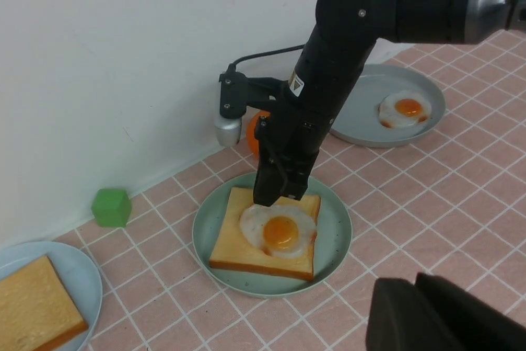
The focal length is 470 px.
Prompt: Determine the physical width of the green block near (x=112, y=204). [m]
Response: 0.052m.

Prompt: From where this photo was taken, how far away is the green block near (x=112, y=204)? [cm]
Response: 58.8cm.

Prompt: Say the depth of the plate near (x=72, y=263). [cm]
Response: 56.5cm.

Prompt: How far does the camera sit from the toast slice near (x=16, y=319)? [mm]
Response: 503mm.

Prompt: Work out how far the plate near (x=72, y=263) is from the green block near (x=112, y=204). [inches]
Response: 3.3in.

